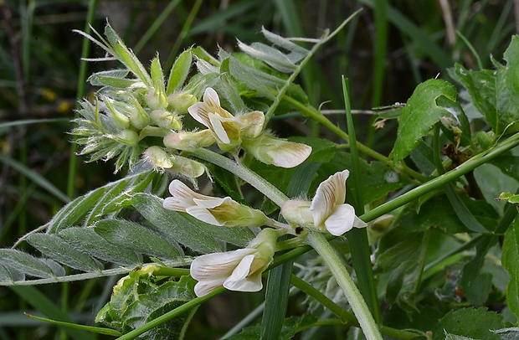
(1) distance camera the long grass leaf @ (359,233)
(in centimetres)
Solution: 17.9 cm
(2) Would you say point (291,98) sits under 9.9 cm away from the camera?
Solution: no
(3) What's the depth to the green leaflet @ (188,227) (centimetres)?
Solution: 17.5 cm
